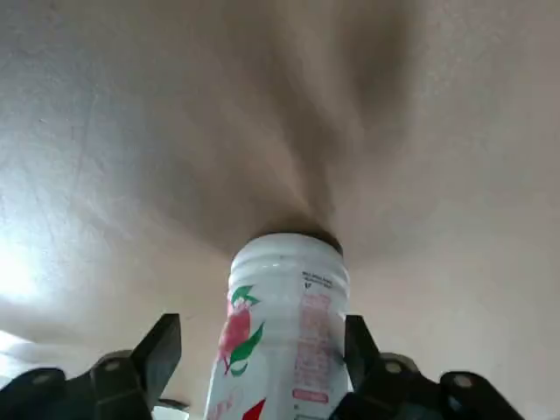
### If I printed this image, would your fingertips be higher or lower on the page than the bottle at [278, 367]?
higher

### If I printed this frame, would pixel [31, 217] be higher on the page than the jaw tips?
yes

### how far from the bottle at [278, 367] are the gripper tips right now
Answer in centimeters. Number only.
3.1

